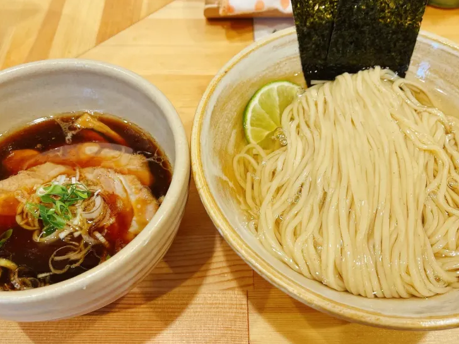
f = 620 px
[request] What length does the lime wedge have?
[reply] About 4.6 cm
